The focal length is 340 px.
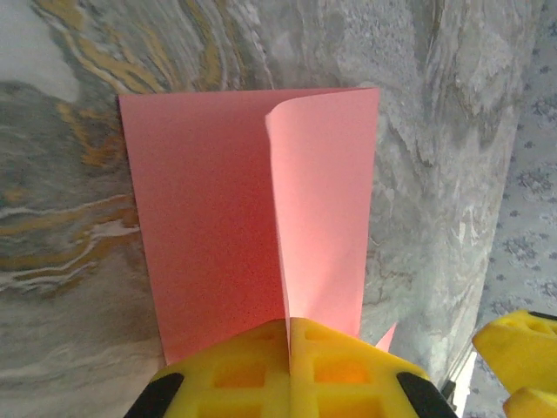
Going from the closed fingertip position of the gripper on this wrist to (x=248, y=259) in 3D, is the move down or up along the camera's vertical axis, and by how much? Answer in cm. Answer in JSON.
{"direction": "up", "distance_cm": 2.0}

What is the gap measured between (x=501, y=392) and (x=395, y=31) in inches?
27.39

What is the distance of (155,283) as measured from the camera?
0.271 feet

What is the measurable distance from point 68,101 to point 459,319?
48.0 cm

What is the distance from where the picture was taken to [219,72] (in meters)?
0.085

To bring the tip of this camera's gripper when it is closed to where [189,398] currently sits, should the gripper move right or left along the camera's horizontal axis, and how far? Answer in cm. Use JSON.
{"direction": "left", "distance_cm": 1.7}

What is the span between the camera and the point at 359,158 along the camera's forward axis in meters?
0.148

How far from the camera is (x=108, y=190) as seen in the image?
7.0 cm

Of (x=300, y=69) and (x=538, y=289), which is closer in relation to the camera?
(x=300, y=69)

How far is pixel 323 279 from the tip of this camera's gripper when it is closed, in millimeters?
56

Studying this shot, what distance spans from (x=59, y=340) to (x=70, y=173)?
0.034 metres

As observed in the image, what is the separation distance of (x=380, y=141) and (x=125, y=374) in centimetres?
13.7

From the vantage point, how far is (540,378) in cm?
17.3

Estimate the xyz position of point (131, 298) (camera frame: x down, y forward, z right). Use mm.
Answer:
(21, 79, -35)

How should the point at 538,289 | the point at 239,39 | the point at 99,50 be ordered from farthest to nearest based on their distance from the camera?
the point at 538,289, the point at 239,39, the point at 99,50

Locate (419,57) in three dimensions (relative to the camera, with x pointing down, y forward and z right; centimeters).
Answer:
(-7.9, 17.8, 7.2)

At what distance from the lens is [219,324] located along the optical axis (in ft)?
0.332

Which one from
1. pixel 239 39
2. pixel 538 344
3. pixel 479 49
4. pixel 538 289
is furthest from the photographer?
pixel 538 289

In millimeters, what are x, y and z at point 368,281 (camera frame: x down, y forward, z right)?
(39, 182, 46)

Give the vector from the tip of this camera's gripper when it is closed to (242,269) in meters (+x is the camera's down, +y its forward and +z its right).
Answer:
(-0.017, 0.010, -0.014)

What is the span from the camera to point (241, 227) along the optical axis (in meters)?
0.100

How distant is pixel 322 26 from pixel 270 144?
0.046m

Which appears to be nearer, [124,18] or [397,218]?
[124,18]

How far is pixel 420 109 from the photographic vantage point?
0.628 ft

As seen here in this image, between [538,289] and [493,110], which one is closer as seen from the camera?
[493,110]

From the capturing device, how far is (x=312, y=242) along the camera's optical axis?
134mm

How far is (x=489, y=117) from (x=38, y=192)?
37.8 cm
